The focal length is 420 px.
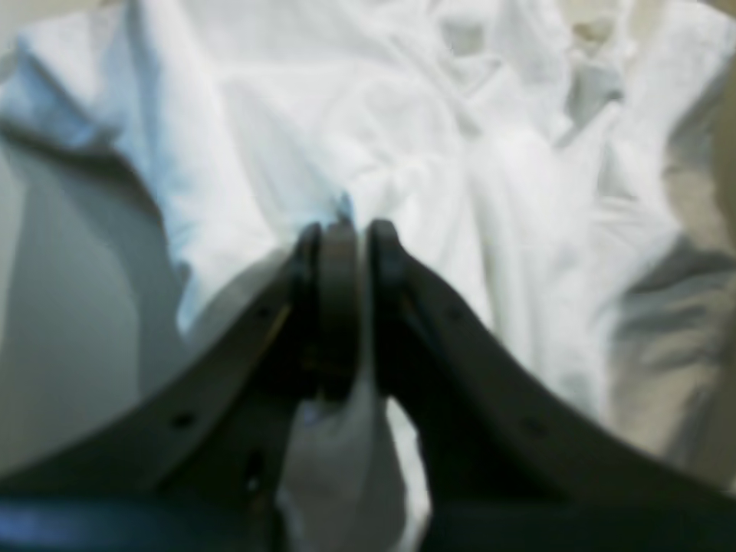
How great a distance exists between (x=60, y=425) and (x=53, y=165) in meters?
0.107

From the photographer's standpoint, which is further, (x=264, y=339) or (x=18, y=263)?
(x=18, y=263)

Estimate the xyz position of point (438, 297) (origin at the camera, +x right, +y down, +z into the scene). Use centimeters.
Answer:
(1.4, 0.4, 8.5)

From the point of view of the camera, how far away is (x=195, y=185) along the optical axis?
118 millimetres

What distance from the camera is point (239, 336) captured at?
75 mm

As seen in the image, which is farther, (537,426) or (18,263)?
(18,263)

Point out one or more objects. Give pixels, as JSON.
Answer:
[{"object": "t-shirt", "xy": [399, 130]}]

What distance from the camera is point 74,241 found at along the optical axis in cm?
17.1

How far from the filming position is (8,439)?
0.145m

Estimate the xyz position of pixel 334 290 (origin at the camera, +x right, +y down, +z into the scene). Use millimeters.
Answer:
(-7, 3, 91)

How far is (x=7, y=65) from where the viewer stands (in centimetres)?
17.8

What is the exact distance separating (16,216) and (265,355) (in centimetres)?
16.1

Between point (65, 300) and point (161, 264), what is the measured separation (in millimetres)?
38

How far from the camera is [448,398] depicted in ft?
0.224

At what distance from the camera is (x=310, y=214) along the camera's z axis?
0.126 meters

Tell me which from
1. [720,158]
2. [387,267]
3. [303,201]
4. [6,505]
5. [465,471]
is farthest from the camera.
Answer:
[720,158]

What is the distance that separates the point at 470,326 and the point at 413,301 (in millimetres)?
13

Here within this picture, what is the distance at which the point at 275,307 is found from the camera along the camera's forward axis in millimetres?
83
